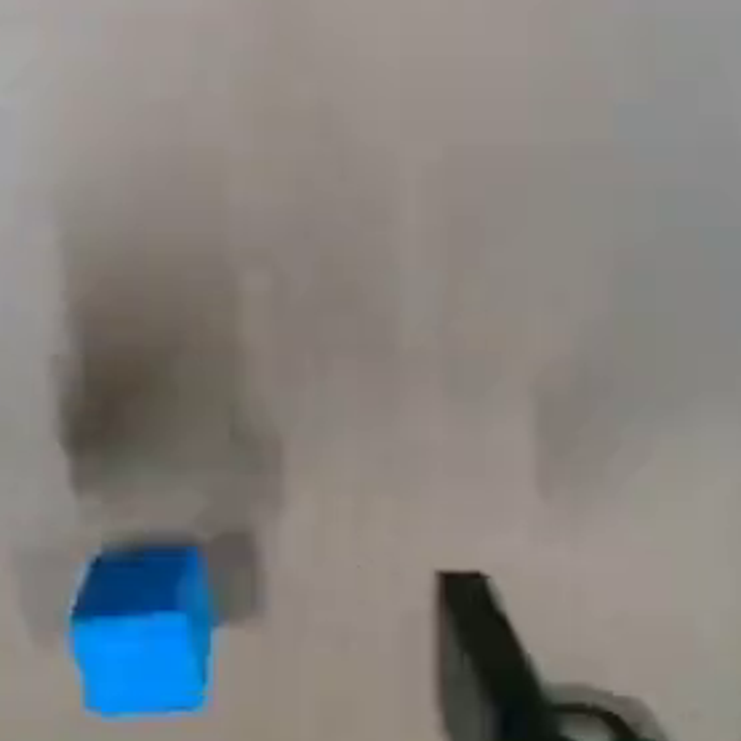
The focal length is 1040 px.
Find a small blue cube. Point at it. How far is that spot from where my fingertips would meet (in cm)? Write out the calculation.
Where the fingertips would meet: at (176, 592), depth ≈ 15.6 cm
Small blue cube: at (142, 606), depth ≈ 16.7 cm
Ahead = object depth - fingertip depth = 16.7 - 15.6 = 1.1 cm
Right of the fingertips ≈ -0.6 cm
Down from the fingertips ≈ 0.6 cm
Distance = √(ahead² + right² + down²) = √(1.1² + (-0.6)² + 0.6²) = 1.4 cm
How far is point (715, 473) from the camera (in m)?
0.181
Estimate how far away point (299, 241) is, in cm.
17.4
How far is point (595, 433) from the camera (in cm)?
18.0
